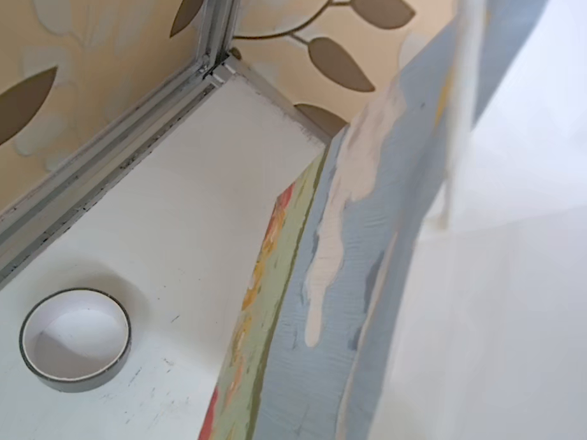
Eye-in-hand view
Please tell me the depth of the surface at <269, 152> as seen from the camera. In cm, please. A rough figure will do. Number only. 64
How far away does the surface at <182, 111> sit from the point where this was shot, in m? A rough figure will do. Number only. 0.63
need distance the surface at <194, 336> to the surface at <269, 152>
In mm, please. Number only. 274
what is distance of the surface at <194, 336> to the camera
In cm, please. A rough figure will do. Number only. 48
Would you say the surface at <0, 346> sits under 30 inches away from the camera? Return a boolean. True
